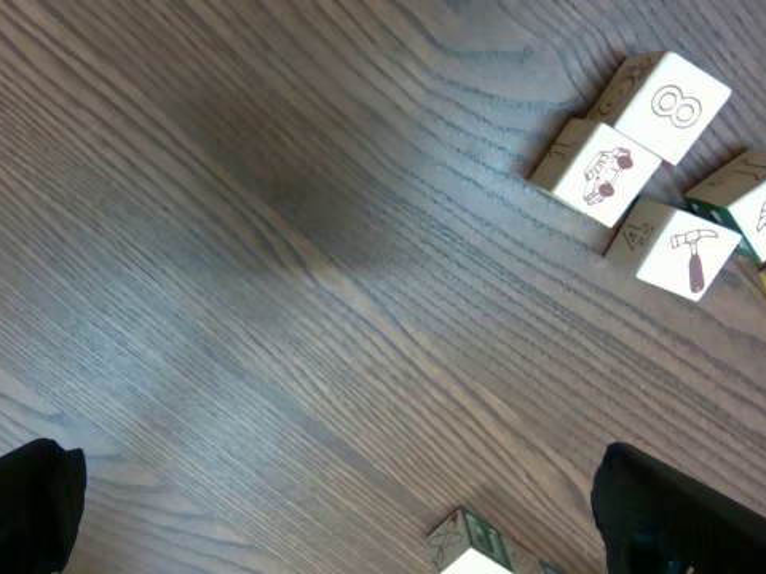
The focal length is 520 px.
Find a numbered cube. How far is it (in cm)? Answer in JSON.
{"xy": [661, 102], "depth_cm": 18.6}
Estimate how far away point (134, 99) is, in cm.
22.1
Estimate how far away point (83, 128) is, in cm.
22.6
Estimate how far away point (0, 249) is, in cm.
24.7
